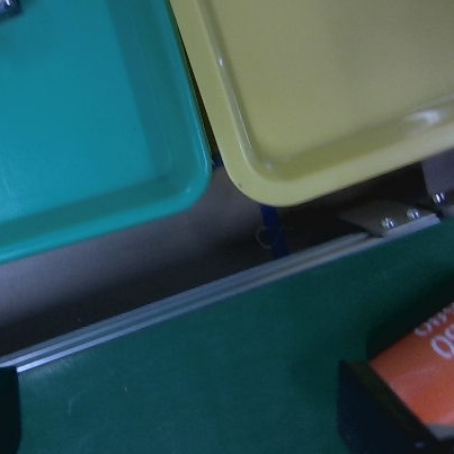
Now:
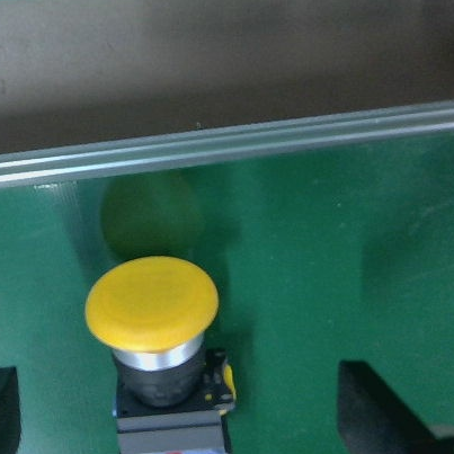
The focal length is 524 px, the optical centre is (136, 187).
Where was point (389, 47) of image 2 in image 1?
[178, 252]
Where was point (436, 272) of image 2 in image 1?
[213, 391]
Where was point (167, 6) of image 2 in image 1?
[42, 258]
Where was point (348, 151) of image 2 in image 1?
[139, 336]
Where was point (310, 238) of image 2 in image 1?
[135, 388]
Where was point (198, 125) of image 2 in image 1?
[78, 322]
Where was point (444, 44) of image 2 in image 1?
[209, 244]
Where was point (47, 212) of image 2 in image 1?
out of view
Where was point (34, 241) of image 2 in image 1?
out of view
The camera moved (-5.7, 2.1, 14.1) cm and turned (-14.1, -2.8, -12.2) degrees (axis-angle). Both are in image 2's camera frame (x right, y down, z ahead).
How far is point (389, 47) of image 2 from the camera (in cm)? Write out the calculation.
In image 1: (178, 252)
Lens distortion: small
Without the rotation = (178, 252) rotated by (14.1, 2.8, 12.2) degrees = (203, 134)
Parallax in x = 203 - 389 = -186 px
Pixels from centre = 203 - 136 = 67 px
Depth = (focal length * move right - pixels from centre * move ahead) / parallax = (524 * (-5.7) - 67 * 14.1) / (-186) = (-2986.8 - 944.7) / (-186) = -3931.5 / (-186) = 21.1 cm
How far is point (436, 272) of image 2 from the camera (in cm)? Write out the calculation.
In image 1: (213, 391)
Lens distortion: small
Without the rotation = (213, 391) rotated by (14.1, 2.8, 12.2) degrees = (204, 268)
Parallax in x = 204 - 436 = -232 px
Pixels from centre = 204 - 136 = 68 px
Depth = (focal length * move right - pixels from centre * move ahead) / parallax = (524 * (-5.7) - 68 * 14.1) / (-232) = (-2986.8 - 958.8) / (-232) = -3945.6 / (-232) = 17.0 cm
